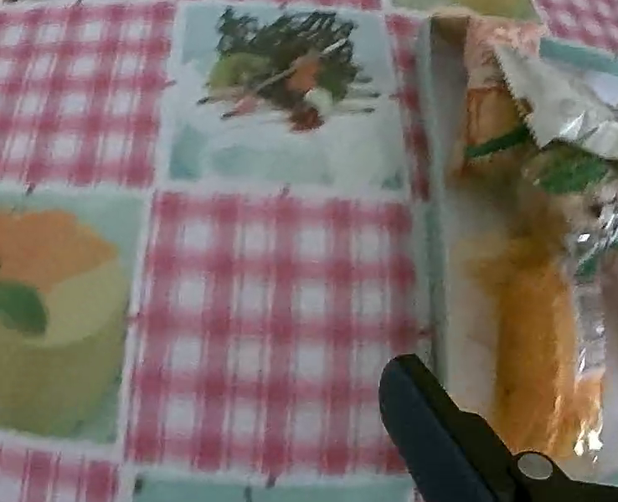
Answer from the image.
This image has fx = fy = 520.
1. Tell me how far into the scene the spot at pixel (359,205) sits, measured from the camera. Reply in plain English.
Seen from the camera, the spot at pixel (359,205) lies at a depth of 242 millimetres.
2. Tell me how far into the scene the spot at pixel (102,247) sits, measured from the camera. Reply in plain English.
Seen from the camera, the spot at pixel (102,247) lies at a depth of 218 millimetres.
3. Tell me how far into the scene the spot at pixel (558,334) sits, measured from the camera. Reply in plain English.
Seen from the camera, the spot at pixel (558,334) lies at a depth of 181 millimetres.
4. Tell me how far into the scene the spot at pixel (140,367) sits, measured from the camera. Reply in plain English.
Seen from the camera, the spot at pixel (140,367) lies at a depth of 204 millimetres.
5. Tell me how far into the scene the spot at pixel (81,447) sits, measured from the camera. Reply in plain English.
Seen from the camera, the spot at pixel (81,447) lies at a depth of 188 millimetres.
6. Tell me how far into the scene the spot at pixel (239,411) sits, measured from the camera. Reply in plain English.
Seen from the camera, the spot at pixel (239,411) lies at a depth of 204 millimetres.
